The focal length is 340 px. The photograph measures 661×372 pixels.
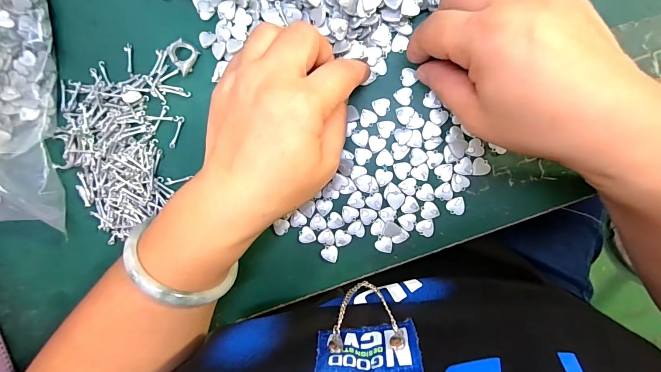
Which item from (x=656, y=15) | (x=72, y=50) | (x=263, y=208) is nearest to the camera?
(x=263, y=208)

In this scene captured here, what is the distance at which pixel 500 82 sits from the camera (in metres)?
0.15

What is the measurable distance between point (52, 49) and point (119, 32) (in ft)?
0.18

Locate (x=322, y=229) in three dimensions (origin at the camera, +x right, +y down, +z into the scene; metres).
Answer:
(-0.006, 0.032, 0.246)

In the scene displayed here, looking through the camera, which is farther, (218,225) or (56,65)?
(56,65)

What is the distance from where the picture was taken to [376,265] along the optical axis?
244mm

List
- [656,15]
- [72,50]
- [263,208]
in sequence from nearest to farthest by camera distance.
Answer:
1. [263,208]
2. [656,15]
3. [72,50]

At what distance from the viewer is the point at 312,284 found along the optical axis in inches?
9.97

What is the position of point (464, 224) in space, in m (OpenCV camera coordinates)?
(0.093, 0.027, 0.234)

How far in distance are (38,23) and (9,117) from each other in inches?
3.05

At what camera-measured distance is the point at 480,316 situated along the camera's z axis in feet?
0.56

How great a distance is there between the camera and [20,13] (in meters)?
0.25

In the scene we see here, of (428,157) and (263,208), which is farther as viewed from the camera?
(428,157)

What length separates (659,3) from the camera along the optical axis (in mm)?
207

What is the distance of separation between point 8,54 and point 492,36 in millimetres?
329

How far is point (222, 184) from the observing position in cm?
18.1

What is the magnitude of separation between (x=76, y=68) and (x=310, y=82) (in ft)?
0.69

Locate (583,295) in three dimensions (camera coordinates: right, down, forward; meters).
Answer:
(0.263, 0.114, 0.351)

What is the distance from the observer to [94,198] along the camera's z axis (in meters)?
0.27

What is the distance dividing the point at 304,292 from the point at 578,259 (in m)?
0.28

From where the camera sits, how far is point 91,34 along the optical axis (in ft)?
0.84

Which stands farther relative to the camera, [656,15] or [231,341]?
[656,15]

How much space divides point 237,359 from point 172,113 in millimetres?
181
